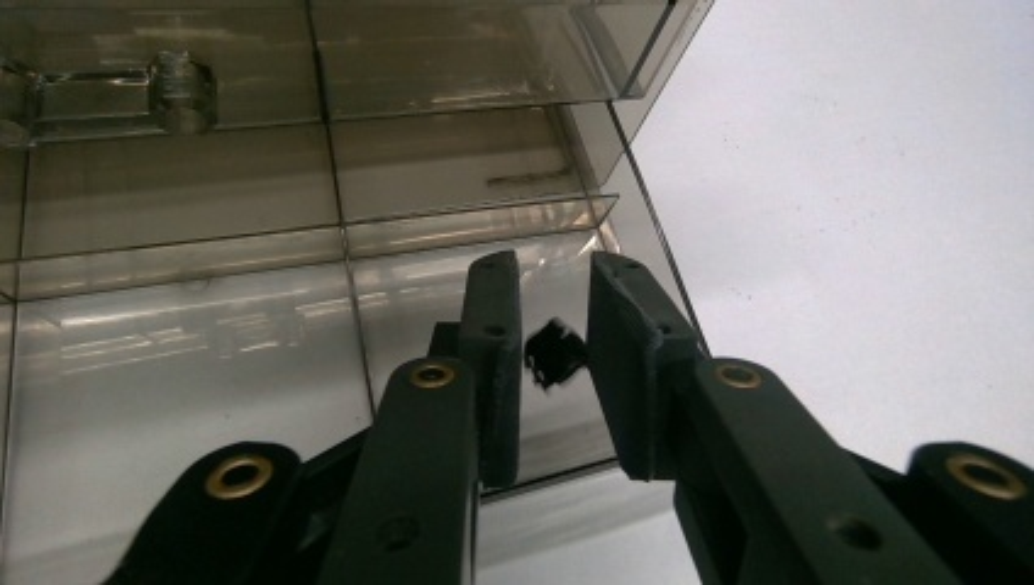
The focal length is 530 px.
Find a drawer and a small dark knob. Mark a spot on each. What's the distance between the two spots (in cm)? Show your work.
Drawer: pixel (193, 366), depth ≈ 12.1 cm
Small dark knob: pixel (554, 354), depth ≈ 11.8 cm
Gap across the image ≈ 8.3 cm
Depth gap = 12.1 - 11.8 = 0.3 cm
Total distance = √(gap across the image² + depth gap²) = √(8.3² + 0.3²) = 8.3 cm
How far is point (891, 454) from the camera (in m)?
0.149
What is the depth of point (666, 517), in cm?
12.9
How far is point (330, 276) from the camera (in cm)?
13.7
